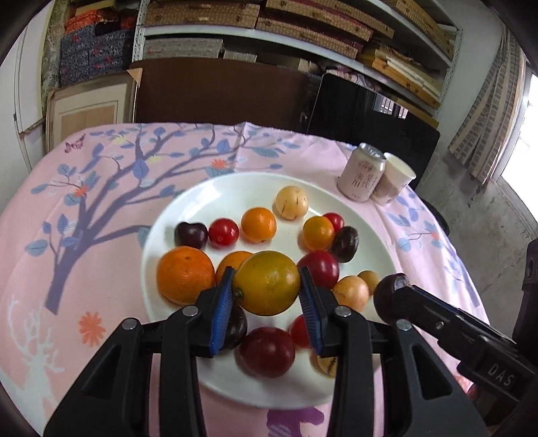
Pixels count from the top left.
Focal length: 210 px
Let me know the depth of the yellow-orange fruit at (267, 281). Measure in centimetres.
The yellow-orange fruit at (267, 281) sits about 10.3 cm away.
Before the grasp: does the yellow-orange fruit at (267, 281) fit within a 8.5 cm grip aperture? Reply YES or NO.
YES.
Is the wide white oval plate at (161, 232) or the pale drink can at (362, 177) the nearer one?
Going with the wide white oval plate.
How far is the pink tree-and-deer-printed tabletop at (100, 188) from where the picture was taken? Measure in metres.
Depth: 0.220 m.
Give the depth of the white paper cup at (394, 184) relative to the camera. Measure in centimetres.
31.0 cm.
